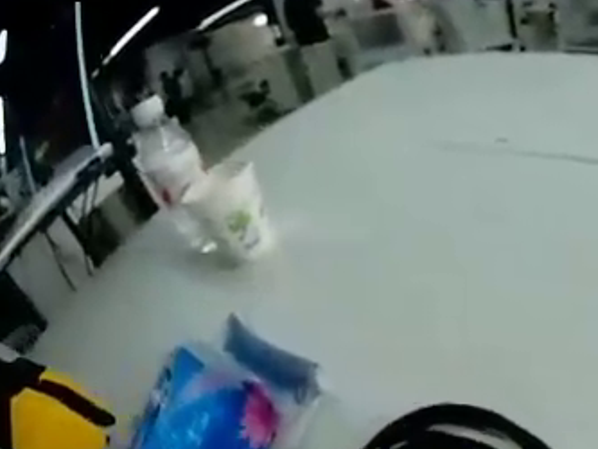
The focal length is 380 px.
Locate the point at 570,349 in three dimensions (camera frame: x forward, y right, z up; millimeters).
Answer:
(156, 141, -65)

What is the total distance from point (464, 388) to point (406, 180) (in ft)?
0.805

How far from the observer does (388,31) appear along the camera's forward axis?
2.402 meters

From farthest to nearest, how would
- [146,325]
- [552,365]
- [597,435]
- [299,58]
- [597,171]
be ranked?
[299,58], [146,325], [597,171], [552,365], [597,435]

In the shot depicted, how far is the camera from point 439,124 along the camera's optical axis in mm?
478

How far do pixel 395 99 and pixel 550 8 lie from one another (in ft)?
8.690

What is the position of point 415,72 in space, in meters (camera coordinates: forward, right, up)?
(0.817, 0.251, 0.364)

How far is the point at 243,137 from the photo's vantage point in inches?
150.46

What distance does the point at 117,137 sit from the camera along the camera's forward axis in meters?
0.623

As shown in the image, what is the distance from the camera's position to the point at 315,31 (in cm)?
317.6

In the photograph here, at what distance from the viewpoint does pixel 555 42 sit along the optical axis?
7.394ft

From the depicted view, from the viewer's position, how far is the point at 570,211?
0.245m

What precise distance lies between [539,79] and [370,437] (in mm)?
647

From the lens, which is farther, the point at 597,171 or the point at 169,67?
the point at 169,67

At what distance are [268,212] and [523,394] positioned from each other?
1.104 feet

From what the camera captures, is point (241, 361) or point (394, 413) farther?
point (241, 361)

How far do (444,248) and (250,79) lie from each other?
4.137 metres

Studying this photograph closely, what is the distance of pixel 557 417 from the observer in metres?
0.131

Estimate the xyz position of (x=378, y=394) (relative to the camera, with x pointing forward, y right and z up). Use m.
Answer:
(0.190, 0.040, -0.093)

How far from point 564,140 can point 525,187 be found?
11.7 centimetres

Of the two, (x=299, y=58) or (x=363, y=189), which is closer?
(x=363, y=189)

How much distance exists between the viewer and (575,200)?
9.89 inches

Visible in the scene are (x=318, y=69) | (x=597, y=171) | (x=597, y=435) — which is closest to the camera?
(x=597, y=435)
